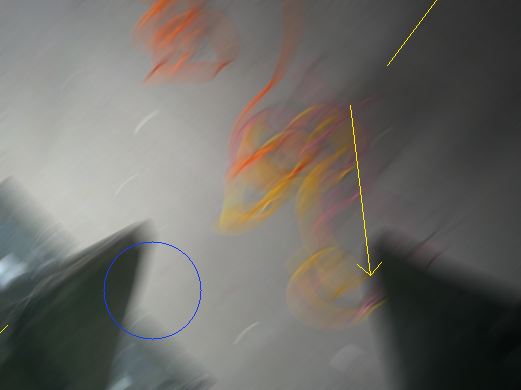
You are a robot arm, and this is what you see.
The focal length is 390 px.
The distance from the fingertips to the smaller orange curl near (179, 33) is 175 mm.
